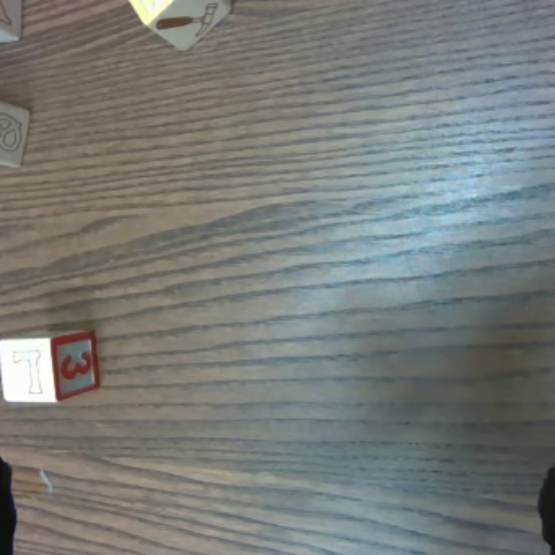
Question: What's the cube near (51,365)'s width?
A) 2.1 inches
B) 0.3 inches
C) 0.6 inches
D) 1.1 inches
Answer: D

